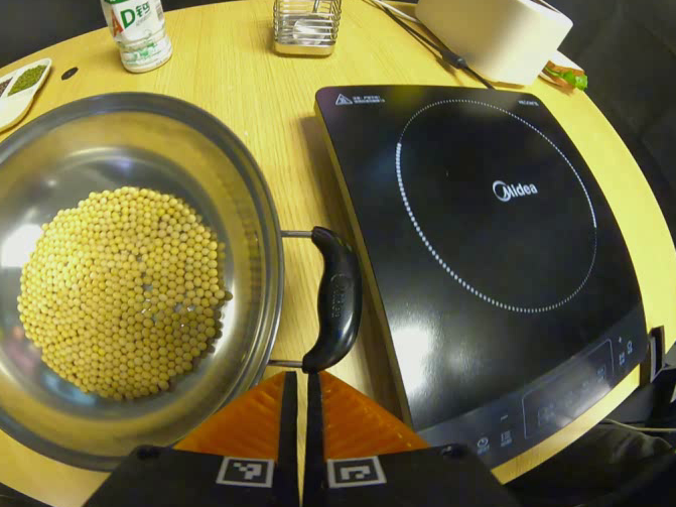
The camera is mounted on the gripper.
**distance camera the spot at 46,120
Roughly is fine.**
14 centimeters

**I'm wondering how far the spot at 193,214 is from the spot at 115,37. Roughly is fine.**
27 centimeters

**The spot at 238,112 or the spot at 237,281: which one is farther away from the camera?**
the spot at 238,112

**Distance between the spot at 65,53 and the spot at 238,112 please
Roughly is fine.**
39 centimeters

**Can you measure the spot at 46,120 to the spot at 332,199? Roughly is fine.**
24 centimeters

